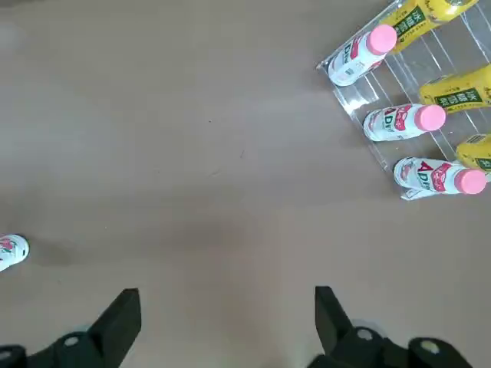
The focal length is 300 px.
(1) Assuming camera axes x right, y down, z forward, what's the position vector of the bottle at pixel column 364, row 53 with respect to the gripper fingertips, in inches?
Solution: (7.5, -10.2, 11.8)
